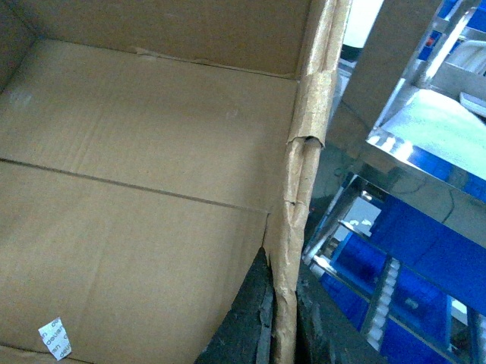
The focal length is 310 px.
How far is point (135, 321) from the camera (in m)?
0.24
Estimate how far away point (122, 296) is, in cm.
24.6
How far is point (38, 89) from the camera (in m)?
0.32
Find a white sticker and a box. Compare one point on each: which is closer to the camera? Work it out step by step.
White sticker: pixel (53, 333), depth: about 24.0 cm
Box: pixel (159, 119), depth: about 31.0 cm
Depths: 24.0 < 31.0
Closer: white sticker
